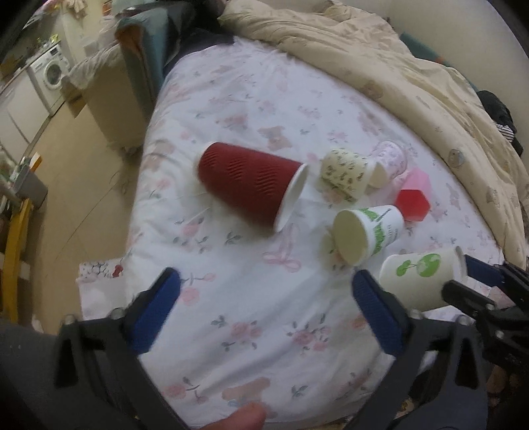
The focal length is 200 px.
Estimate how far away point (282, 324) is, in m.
0.20
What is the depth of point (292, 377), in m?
0.16
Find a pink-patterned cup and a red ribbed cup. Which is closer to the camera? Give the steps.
Pink-patterned cup: at (386, 152), depth ≈ 27.3 cm
Red ribbed cup: at (260, 184), depth ≈ 20.3 cm
Comparison: 20.3 < 27.3
Answer: red ribbed cup
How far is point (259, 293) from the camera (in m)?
0.21
